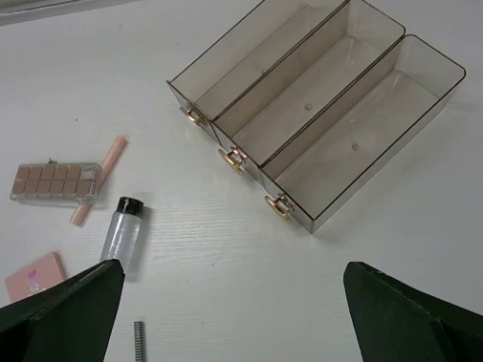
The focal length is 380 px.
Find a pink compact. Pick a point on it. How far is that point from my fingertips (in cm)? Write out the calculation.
Where the fingertips would meet: at (231, 268), depth ≈ 14.9 cm
Pink compact: at (44, 274), depth ≈ 46.1 cm
Forward = object depth - fingertip depth = 46.1 - 14.9 = 31.2 cm
Right of the fingertips ≈ -23.0 cm
Down from the fingertips ≈ 5.1 cm
Straight-line distance = √(forward² + right² + down²) = √(31.2² + (-23.0)² + 5.1²) = 39.1 cm
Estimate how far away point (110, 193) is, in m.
0.485
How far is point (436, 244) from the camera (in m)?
0.394
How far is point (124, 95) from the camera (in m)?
0.523
